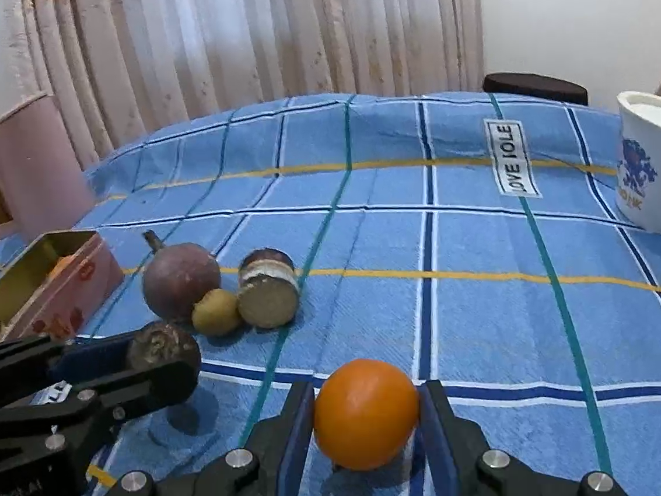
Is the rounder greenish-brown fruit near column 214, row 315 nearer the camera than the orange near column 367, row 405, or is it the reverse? The orange.
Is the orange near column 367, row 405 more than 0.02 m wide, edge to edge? Yes.
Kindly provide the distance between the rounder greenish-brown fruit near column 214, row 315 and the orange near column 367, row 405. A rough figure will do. 11 cm.
